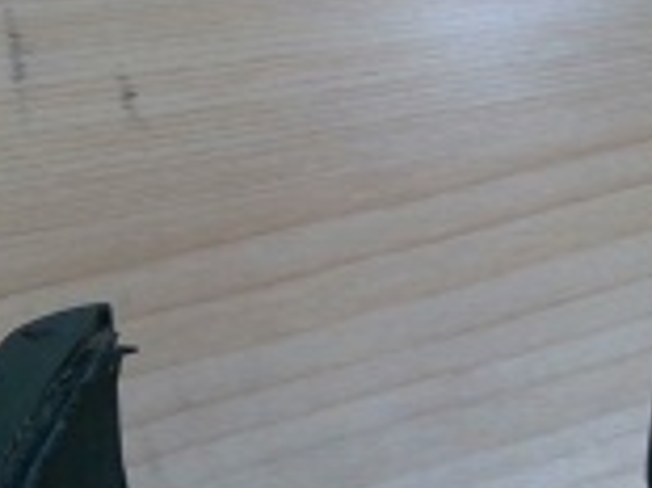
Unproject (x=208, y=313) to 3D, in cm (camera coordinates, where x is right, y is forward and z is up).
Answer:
(-2.1, 16.1, -1.2)

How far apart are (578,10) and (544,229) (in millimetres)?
68

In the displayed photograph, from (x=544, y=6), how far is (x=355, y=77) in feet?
0.176

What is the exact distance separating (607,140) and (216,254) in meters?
0.087

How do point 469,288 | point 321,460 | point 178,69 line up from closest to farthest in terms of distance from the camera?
1. point 321,460
2. point 469,288
3. point 178,69

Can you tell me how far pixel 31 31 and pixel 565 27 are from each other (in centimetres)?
12.0

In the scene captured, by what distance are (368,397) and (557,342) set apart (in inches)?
1.45

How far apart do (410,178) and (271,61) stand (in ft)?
0.138

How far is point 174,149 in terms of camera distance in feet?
0.601

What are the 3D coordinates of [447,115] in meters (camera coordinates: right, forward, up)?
(0.025, 0.196, 0.027)

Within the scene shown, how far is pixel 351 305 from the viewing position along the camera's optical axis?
0.165m

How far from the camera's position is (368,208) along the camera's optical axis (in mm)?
179

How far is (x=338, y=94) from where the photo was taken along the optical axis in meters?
0.197

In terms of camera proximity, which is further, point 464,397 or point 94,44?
point 94,44

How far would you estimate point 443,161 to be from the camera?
7.41 inches

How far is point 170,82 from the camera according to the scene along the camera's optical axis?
0.636ft

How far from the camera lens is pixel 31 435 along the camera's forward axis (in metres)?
0.073

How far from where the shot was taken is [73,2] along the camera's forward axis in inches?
8.09

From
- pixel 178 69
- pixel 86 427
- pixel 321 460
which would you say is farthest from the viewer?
pixel 178 69

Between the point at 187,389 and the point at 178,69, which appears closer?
the point at 187,389

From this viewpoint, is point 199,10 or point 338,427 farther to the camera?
point 199,10

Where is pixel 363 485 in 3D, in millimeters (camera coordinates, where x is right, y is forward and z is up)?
(6, 145, -39)

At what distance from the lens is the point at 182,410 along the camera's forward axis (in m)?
0.149
